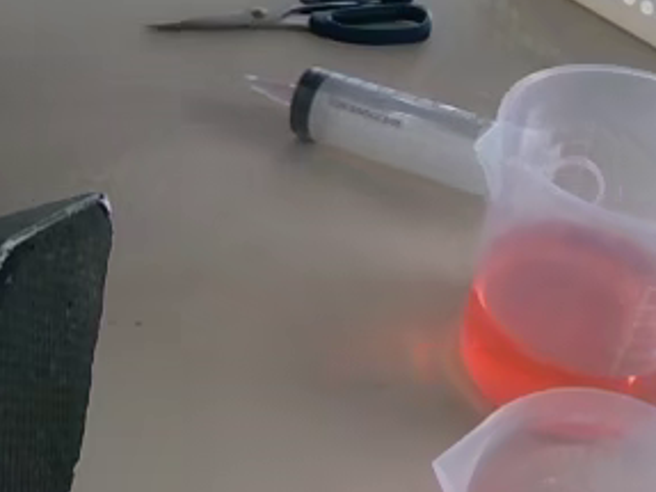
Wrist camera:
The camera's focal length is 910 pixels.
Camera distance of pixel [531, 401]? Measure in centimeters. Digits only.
24.3
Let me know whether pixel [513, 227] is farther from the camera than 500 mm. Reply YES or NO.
NO
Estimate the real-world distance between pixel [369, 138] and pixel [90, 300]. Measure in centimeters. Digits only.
33.7
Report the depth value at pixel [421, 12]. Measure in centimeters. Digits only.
56.1
